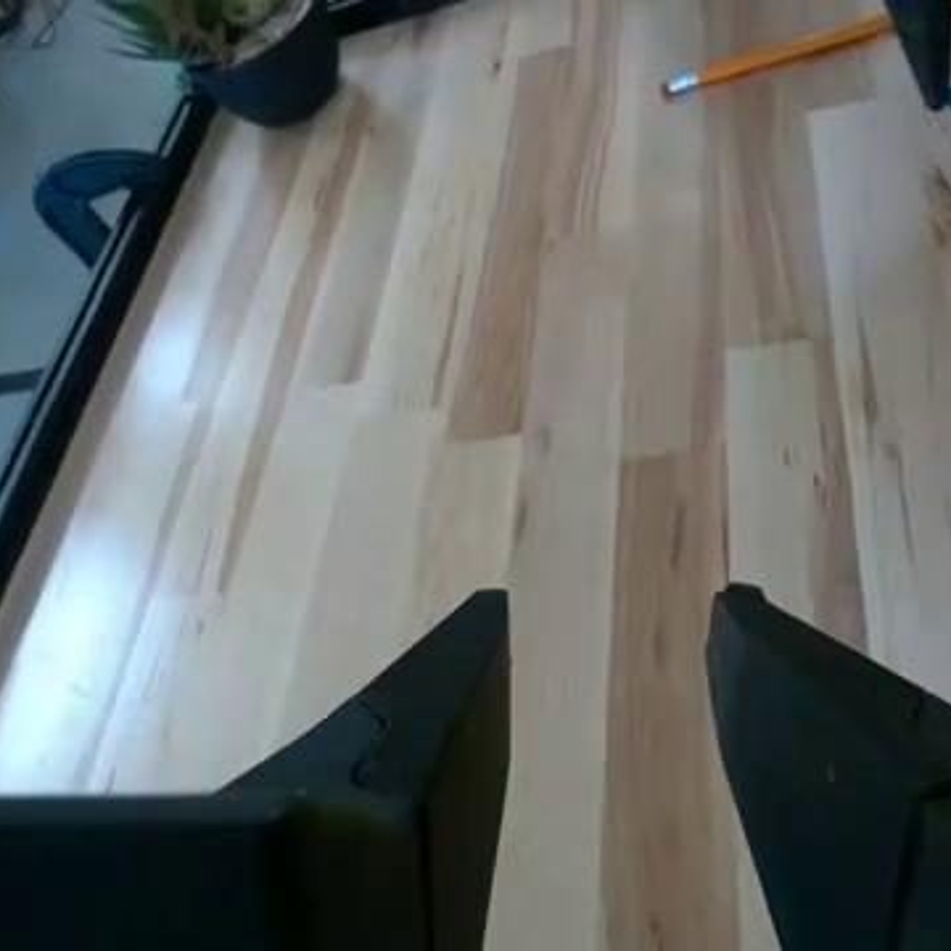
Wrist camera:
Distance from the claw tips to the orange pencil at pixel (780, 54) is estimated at 43.6 centimetres.
